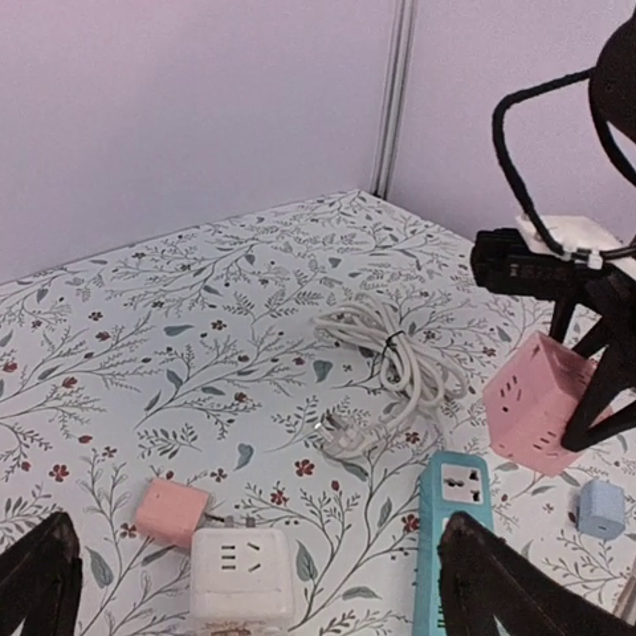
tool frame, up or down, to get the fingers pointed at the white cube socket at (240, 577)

down

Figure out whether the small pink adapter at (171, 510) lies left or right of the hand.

left

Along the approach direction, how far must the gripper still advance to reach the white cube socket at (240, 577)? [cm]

~7.5 cm

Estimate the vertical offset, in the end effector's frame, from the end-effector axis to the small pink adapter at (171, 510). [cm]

down 15.2 cm

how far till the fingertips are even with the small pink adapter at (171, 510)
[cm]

~13.7 cm

